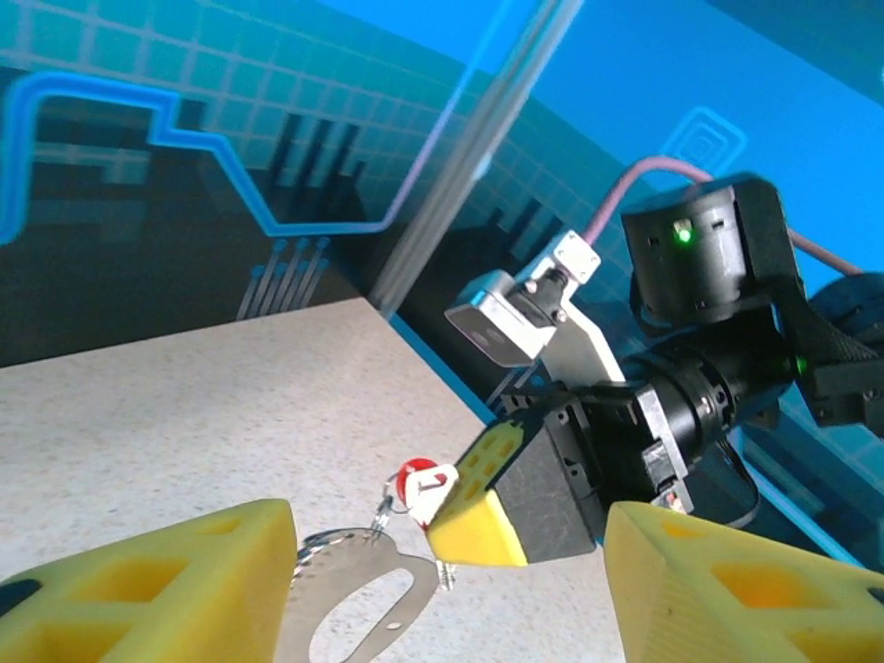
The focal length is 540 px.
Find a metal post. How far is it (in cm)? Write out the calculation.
Pixel: (507, 93)
Edge pixels: (457, 143), (486, 160)
Apparent span = √((486 − 457)² + (160 − 143)²) = 34 px
Real span ≈ 4.8 cm
Depth = focal length × real span ÷ apparent span = 540 × 4.8 ÷ 34 = 76.2 cm
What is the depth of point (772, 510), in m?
0.662
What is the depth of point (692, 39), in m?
0.616
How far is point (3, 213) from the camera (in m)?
0.415
